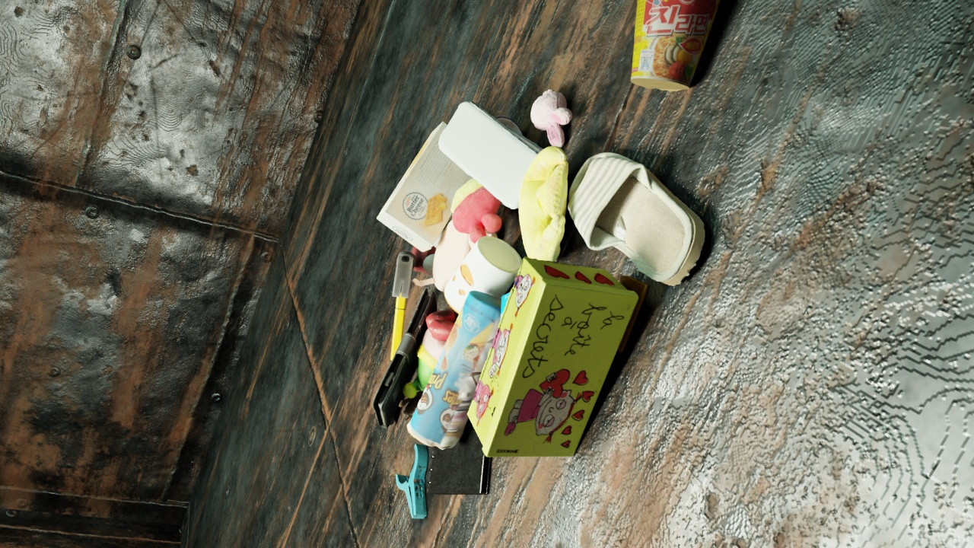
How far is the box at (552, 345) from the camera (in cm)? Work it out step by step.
Edge pixels: (585, 266), (508, 456)
Real size ≈ 23.1 cm
Size in the image = √((585 − 508)² + (456 − 266)²) = 205 px
Focal length ≈ 700 px
Depth = focal length × real size / size in the image = 700 × 23.1 / 205 = 78.9 cm
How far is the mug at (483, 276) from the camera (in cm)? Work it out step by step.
Edge pixels: (507, 243), (458, 313)
Real size ≈ 13.0 cm
Size in the image = √((507 − 458)² + (313 − 243)²) = 85 px
Depth = focal length × real size / size in the image = 700 × 13.0 / 85 = 107.1 cm
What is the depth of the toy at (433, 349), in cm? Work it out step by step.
Edge pixels: (444, 310), (407, 398)
Real size ≈ 15.2 cm
Size in the image = √((444 − 407)² + (398 − 310)²) = 95 px
Depth = focal length × real size / size in the image = 700 × 15.2 / 95 = 112.0 cm
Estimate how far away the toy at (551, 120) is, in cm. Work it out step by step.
Edge pixels: (551, 89), (551, 145)
Real size ≈ 8.4 cm
Size in the image = 145 − 89 = 56 px
Depth = focal length × real size / size in the image = 700 × 8.4 / 56 = 105.0 cm
